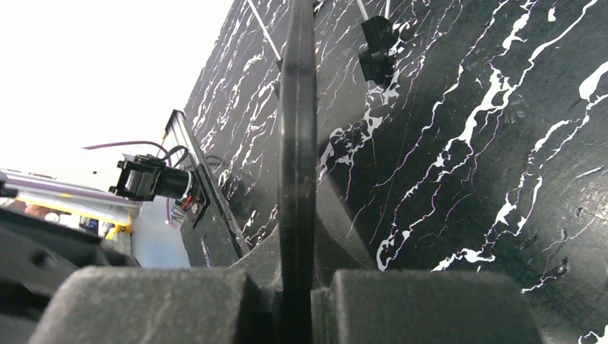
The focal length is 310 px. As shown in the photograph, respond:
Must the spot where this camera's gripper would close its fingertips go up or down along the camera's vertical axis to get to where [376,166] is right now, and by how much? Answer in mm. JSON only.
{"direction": "up", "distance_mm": 26}

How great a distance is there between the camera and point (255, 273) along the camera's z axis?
0.075 metres

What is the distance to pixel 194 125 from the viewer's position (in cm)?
74.1

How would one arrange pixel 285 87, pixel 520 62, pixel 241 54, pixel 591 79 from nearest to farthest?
pixel 285 87, pixel 591 79, pixel 520 62, pixel 241 54

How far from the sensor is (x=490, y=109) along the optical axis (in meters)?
0.245

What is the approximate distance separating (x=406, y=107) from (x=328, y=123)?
0.106 metres

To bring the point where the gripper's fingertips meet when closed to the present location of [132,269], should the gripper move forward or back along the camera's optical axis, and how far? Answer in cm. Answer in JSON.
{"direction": "back", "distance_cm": 11.5}

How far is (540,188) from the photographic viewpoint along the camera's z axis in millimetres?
208

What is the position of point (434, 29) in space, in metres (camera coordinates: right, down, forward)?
(0.128, -0.143, 0.302)

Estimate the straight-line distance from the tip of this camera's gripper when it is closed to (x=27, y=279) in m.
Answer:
0.137

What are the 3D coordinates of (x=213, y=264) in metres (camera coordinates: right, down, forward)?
(-0.150, 0.146, 0.510)

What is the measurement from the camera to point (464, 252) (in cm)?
23.4

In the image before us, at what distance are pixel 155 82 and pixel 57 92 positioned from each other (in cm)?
21.2

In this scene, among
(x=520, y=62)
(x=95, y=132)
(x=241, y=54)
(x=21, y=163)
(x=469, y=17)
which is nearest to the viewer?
(x=520, y=62)

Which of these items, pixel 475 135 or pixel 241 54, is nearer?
pixel 475 135

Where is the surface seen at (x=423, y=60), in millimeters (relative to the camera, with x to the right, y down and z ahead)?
(117, -113, 304)

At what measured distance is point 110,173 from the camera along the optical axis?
0.526 m

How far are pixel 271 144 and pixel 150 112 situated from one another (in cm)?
52.1

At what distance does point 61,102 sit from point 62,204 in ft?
0.848

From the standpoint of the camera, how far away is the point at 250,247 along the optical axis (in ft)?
1.459

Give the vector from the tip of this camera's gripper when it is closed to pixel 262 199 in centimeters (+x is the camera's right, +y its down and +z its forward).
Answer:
(-5.4, 1.8, 30.2)

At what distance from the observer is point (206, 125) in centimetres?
68.4

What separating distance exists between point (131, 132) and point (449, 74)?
81.8cm

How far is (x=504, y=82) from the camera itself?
0.794 feet

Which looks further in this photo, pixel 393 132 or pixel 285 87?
pixel 393 132

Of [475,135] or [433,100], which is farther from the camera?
[433,100]

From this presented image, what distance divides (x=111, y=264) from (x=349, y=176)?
0.229 meters
